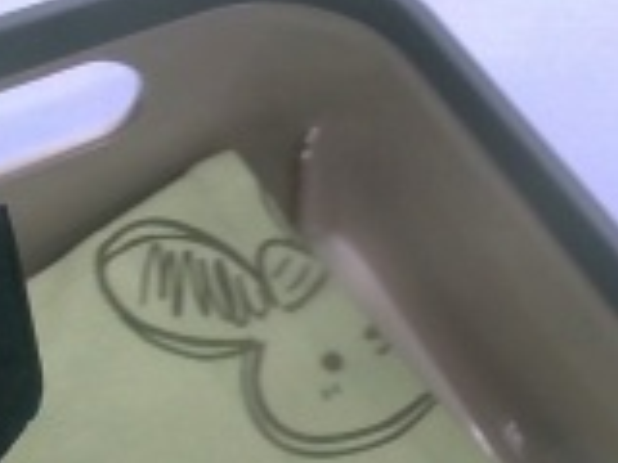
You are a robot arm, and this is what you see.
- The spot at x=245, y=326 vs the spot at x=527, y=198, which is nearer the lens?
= spot at x=527, y=198
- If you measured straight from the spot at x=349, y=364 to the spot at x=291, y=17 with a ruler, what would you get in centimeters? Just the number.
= 8.0
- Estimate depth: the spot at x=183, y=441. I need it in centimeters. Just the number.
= 18.4
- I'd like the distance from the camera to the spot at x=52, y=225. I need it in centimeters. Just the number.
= 20.9
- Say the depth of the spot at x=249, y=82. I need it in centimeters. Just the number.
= 20.7
